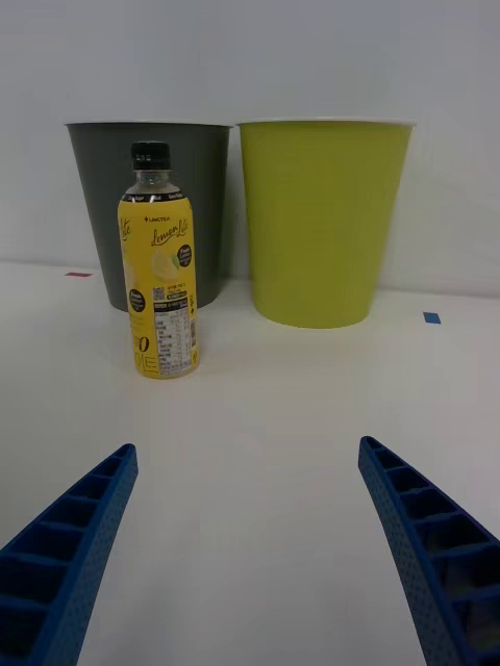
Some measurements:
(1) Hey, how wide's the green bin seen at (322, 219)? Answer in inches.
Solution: roughly 6.7in
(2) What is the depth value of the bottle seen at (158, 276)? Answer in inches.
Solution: roughly 13.5in
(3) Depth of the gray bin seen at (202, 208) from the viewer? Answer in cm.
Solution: roughly 49.3cm
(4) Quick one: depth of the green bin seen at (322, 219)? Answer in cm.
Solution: roughly 43.8cm
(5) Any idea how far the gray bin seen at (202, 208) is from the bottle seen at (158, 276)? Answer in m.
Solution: roughly 0.183m
